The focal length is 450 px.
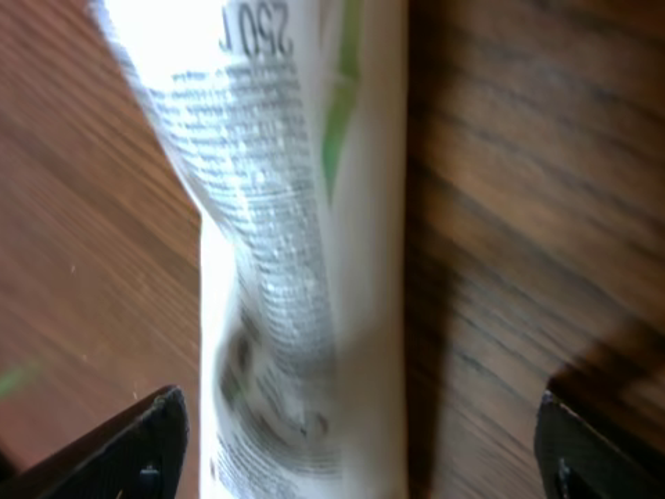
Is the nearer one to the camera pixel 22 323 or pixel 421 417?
pixel 421 417

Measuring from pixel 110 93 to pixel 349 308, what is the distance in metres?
0.095

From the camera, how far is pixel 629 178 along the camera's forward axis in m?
0.071

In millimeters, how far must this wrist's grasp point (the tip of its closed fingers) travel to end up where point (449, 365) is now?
24

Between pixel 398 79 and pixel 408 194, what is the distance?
0.080 feet

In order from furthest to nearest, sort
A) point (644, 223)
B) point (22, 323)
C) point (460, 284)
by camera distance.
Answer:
1. point (22, 323)
2. point (460, 284)
3. point (644, 223)

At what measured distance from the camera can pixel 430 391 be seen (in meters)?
0.109

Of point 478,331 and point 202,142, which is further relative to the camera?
point 478,331

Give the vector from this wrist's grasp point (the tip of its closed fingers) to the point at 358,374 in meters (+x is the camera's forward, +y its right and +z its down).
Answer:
(0.001, 0.000, -0.008)

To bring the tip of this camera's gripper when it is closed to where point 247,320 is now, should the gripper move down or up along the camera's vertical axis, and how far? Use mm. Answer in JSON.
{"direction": "up", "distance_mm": 19}

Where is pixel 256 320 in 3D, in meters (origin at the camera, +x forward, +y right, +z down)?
(0.095, -0.016, 0.015)

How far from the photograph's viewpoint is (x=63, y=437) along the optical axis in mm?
252

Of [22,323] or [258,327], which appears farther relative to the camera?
[22,323]

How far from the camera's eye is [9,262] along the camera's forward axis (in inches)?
8.04

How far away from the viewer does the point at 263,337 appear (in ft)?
0.312

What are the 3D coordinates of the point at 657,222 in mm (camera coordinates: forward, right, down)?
(71, 54, -4)

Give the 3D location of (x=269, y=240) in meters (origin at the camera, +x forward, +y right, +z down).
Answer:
(0.081, -0.011, -0.002)

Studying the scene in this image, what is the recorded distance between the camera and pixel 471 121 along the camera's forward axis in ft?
0.266

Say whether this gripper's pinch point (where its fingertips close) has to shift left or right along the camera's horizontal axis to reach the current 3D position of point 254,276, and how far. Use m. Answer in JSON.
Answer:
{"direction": "left", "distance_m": 0.021}

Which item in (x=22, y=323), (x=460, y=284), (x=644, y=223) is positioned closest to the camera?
(x=644, y=223)

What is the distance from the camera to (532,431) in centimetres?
9.8

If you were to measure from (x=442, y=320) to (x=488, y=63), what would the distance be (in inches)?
2.13

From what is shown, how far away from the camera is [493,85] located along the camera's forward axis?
0.252 feet

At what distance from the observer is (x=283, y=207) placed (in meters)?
0.078

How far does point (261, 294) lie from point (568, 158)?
6.2 centimetres

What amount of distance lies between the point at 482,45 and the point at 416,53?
1.2 centimetres
